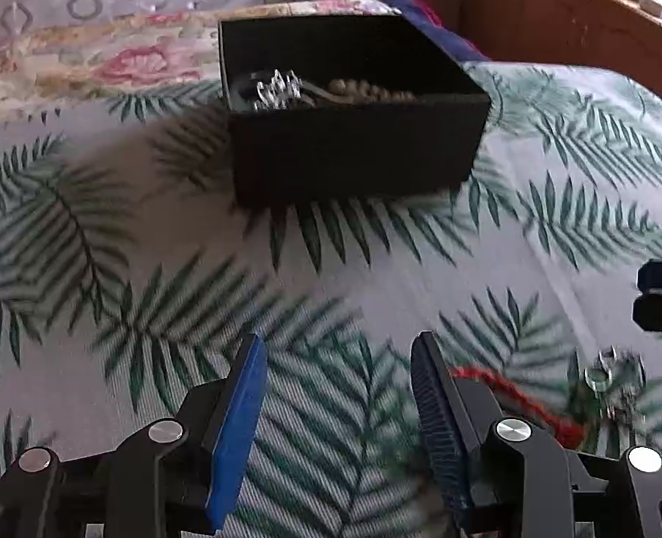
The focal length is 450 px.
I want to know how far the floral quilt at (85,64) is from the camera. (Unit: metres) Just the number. 0.94
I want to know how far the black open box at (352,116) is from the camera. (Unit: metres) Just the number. 0.19
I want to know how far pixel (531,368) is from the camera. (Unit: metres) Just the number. 0.17
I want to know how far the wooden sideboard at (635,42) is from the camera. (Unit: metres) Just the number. 1.02
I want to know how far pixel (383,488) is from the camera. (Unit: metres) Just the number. 0.14
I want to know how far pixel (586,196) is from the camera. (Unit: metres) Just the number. 0.24
